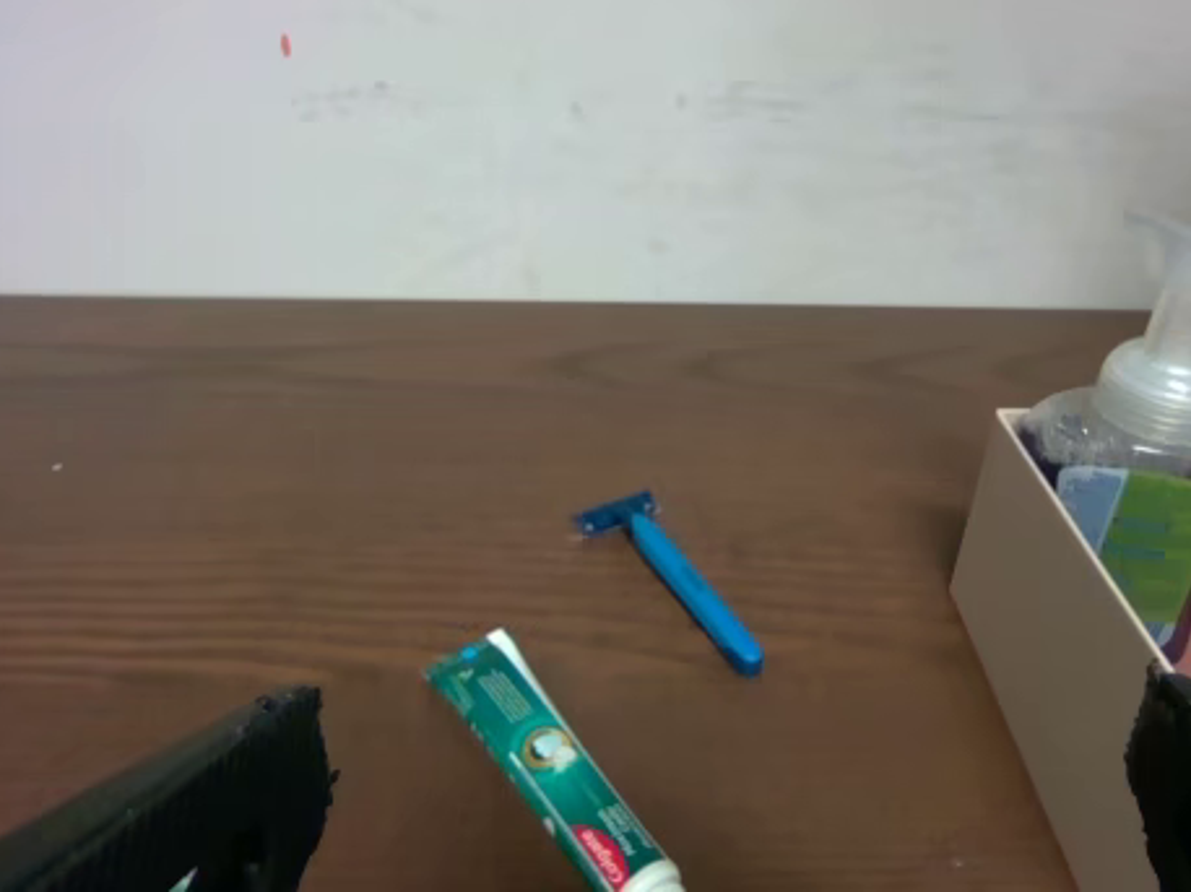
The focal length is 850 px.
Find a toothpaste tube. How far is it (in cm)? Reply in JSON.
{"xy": [484, 680], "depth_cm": 29.9}
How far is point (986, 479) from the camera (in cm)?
32.2
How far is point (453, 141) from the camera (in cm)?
54.7
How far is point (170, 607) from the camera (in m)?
0.34
